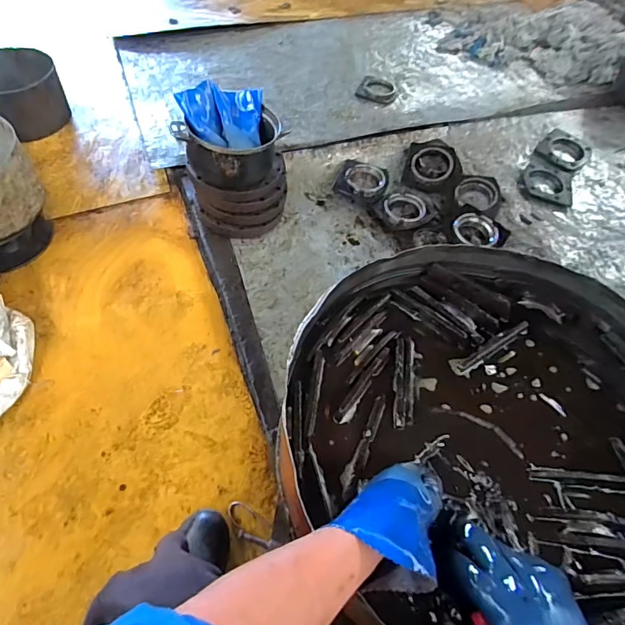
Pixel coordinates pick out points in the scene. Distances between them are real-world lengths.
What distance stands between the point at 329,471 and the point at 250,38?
1.97m

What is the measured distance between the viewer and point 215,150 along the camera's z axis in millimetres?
1010

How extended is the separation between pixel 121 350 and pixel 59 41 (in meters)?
1.56

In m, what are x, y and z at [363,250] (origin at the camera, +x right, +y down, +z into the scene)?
(0.137, -0.180, 1.299)

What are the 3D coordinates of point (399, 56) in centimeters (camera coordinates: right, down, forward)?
(35.8, -109.1, 194.1)

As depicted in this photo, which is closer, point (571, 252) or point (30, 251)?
point (30, 251)

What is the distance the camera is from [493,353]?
2.391 ft

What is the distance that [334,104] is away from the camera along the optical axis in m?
1.70

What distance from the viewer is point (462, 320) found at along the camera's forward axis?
2.483 feet

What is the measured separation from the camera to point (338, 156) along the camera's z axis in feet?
4.81

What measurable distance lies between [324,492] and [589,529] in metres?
0.32

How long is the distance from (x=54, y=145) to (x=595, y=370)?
1.62m

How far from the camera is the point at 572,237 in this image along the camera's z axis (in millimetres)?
1464

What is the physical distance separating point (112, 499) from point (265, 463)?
0.31 metres

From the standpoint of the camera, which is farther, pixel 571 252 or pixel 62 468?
pixel 571 252

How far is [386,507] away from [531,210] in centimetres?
127.0

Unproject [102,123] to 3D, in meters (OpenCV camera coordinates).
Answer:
(-0.749, -0.671, 1.492)

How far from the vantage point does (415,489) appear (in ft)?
1.72

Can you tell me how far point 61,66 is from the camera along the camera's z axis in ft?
5.50

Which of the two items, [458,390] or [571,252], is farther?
[571,252]

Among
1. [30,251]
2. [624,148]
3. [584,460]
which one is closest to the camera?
[584,460]

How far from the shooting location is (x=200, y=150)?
1029 mm

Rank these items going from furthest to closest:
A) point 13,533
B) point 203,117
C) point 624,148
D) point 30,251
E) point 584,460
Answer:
1. point 624,148
2. point 30,251
3. point 203,117
4. point 13,533
5. point 584,460
